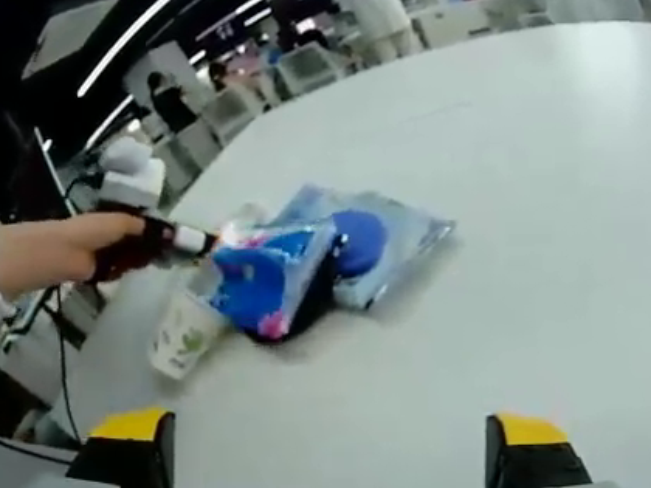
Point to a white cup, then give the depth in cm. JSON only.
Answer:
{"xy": [180, 332], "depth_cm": 27.5}

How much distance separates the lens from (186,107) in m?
3.00

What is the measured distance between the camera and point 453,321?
0.21 metres

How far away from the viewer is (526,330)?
0.18 metres

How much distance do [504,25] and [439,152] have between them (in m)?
3.36

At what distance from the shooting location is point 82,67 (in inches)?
124.52

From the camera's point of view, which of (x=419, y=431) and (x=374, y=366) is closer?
(x=419, y=431)

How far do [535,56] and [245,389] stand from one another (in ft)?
2.64

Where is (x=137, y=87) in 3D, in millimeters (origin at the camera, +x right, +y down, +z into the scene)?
(-2850, -2431, 3995)

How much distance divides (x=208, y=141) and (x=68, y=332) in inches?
98.19

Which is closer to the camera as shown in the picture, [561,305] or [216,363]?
[561,305]

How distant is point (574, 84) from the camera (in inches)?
14.71

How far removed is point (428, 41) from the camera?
2545 mm

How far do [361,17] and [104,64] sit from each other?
3.65m

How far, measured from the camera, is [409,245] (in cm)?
27.8

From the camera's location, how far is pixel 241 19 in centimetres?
279.6

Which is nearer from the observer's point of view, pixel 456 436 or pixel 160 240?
pixel 456 436

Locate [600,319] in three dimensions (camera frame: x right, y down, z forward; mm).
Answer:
(178, 46, 152)

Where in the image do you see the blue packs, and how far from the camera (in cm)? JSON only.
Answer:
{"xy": [307, 262], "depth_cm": 26.0}
